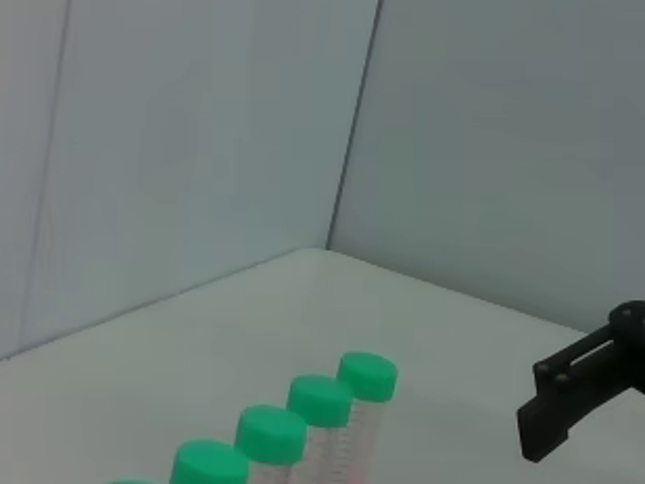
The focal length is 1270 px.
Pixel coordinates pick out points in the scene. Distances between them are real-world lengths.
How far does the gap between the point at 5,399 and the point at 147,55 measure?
8.17 inches

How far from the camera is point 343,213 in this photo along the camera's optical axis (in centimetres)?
102.6

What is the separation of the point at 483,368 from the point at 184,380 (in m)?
0.224

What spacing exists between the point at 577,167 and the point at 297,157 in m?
0.207

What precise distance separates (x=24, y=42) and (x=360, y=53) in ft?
1.329

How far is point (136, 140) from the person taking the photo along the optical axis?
0.726 metres

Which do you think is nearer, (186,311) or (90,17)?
(90,17)

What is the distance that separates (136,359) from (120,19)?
0.188 m

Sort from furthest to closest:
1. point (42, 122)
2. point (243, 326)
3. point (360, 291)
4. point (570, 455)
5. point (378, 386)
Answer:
1. point (360, 291)
2. point (243, 326)
3. point (570, 455)
4. point (42, 122)
5. point (378, 386)

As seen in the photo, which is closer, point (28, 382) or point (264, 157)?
point (28, 382)

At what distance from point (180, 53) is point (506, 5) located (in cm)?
30.4

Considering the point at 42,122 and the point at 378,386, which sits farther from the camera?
the point at 42,122

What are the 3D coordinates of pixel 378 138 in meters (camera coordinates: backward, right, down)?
(-1.001, 0.044, -0.081)

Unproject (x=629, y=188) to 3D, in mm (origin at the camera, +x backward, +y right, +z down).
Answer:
(-932, 224, -39)

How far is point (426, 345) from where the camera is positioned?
33.61 inches

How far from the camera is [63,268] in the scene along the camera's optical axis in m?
0.700

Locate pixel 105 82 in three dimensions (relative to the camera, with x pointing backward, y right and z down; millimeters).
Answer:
(-680, -115, -84)

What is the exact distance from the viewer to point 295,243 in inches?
38.55

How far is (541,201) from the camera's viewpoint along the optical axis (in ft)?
3.148

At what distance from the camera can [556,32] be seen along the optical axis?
3.055 ft

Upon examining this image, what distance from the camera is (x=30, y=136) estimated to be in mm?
636

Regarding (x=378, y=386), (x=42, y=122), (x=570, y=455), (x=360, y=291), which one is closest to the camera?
(x=378, y=386)

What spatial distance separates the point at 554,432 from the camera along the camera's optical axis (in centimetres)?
48.9
